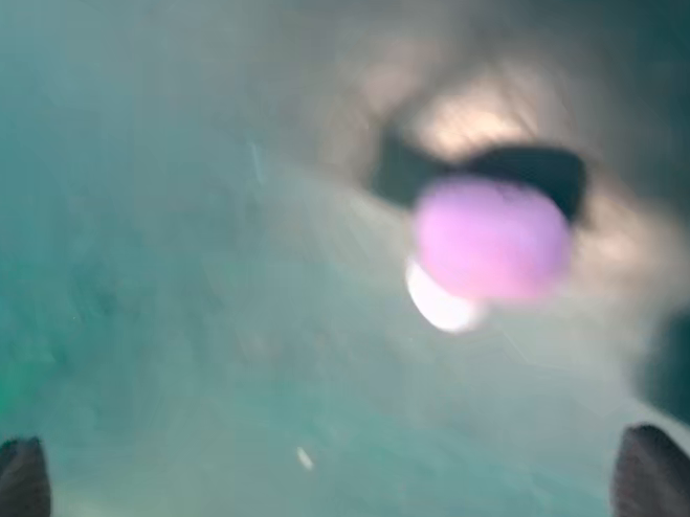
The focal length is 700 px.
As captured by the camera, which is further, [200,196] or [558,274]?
[200,196]

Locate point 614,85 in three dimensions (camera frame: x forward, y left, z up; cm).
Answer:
(9.5, -3.6, 2.2)

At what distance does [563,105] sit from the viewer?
10.0 cm

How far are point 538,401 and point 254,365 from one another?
2.41 inches

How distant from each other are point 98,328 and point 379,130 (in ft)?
0.342

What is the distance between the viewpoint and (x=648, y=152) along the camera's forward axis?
9.7 centimetres

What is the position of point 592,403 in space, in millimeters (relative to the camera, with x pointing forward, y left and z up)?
(122, -38, -19)

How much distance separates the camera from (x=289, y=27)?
116mm

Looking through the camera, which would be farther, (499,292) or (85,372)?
(85,372)

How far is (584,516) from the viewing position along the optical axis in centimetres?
13.3

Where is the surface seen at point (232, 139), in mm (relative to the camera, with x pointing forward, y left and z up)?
(134, 22, 22)

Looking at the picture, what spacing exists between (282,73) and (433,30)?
0.030m

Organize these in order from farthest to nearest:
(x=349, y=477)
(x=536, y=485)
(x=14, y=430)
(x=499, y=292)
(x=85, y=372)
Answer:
(x=14, y=430) > (x=85, y=372) > (x=349, y=477) > (x=536, y=485) > (x=499, y=292)

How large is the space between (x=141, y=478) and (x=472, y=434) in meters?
0.107

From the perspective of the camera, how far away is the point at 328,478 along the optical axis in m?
0.165

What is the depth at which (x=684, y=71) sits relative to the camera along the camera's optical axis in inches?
3.54

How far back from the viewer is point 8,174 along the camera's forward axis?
7.05 inches

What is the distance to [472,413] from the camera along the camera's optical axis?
0.136 m

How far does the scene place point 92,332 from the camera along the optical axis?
0.621 feet

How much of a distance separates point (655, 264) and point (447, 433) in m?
0.052

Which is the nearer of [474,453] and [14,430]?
[474,453]

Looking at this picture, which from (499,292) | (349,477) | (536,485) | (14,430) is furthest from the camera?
(14,430)

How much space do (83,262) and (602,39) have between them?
0.134 metres
